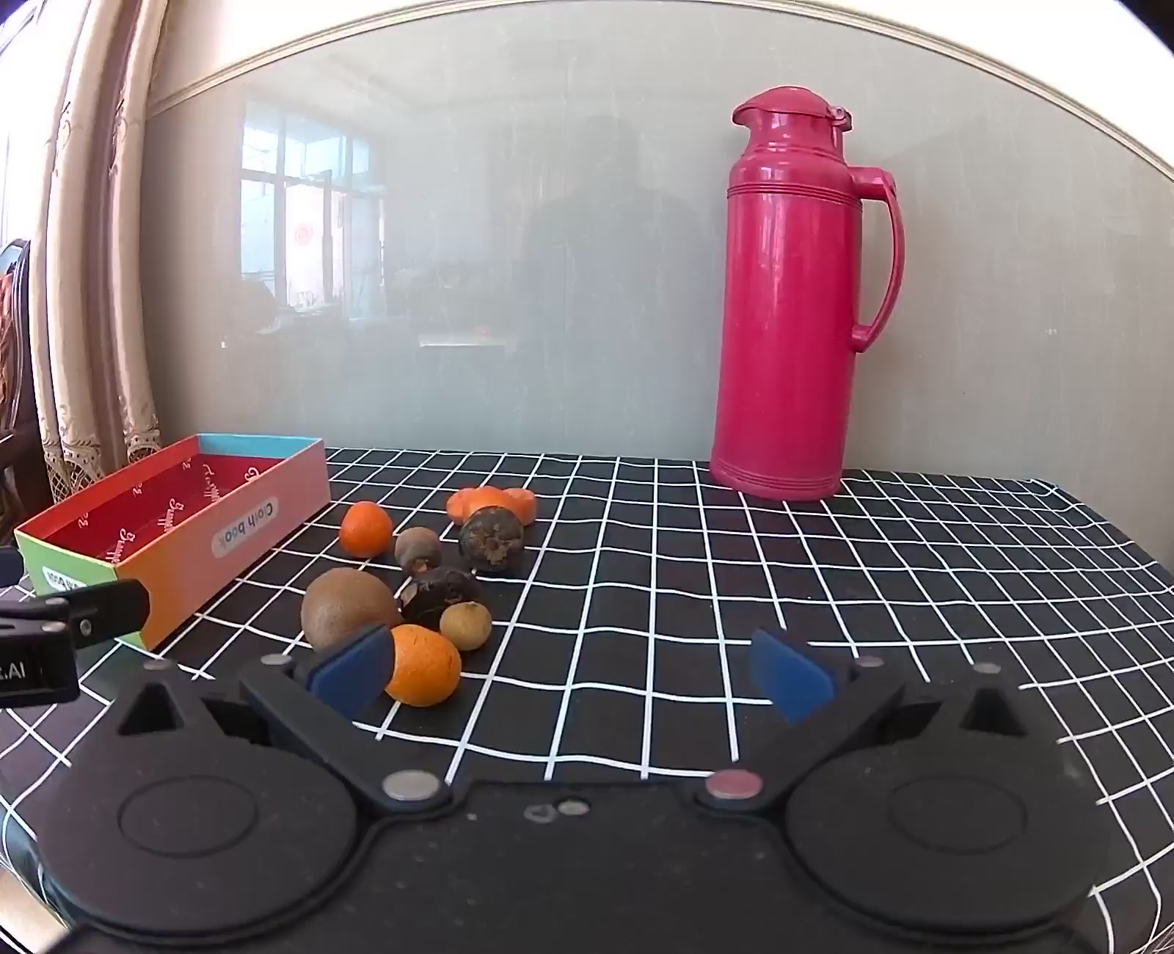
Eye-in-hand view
To bring the dull greenish-brown small fruit near (467, 624) toward the white grid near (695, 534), should the gripper drag it rightward in the image? -> Yes
Suppose scene points in front of the lens get negative z values. Which object's z is the maximum of the two, the dull greenish-brown small fruit near (467, 624) or the white grid? -> The dull greenish-brown small fruit
Moving sideways at a steady speed, the kiwi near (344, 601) would exit the picture slowest by heading which way, left or right? -> Right
Does nudging the white grid on its right side, as the camera sees it, move it closer or farther, relative to the dull greenish-brown small fruit near (467, 624)? -> Closer
Which of the white grid or the dull greenish-brown small fruit near (467, 624) could a straight wire from the camera reach only using the longer length? -> The white grid
